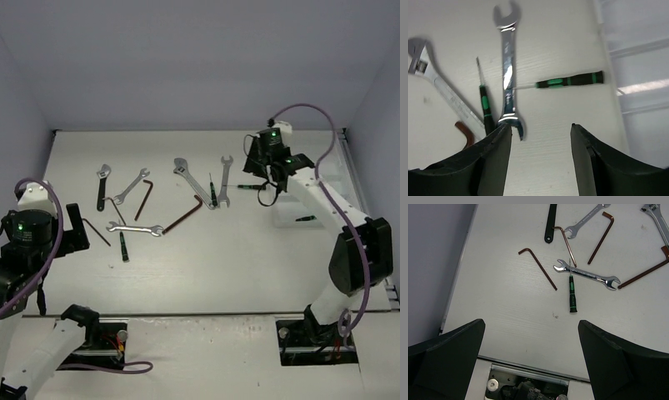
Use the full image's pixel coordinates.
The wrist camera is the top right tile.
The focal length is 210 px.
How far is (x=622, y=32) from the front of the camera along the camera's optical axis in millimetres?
285

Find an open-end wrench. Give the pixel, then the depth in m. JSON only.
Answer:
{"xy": [508, 68], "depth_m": 0.325}

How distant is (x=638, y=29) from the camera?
0.920 feet

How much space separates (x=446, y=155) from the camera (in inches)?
14.01

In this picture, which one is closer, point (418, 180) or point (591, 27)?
point (418, 180)

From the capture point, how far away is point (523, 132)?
322 millimetres

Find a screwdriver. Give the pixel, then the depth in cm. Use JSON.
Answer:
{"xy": [571, 81], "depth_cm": 29.5}

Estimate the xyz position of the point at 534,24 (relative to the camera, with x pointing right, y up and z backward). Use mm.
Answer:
(-6, 113, -318)

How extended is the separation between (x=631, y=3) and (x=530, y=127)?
0.744 ft

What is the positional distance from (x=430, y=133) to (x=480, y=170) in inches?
13.01

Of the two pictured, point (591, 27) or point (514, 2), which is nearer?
point (591, 27)

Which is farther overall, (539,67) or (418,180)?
(539,67)

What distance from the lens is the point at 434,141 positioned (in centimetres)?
36.1

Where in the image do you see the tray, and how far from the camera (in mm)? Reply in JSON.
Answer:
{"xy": [652, 53], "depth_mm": 277}

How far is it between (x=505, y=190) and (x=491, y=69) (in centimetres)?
19.6

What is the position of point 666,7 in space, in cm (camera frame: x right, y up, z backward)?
(17.0, 12.1, -27.2)

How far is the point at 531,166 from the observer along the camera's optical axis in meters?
0.320

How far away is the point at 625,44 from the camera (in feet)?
0.932

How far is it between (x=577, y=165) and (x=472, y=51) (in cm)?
28.1

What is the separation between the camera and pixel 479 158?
8.4cm
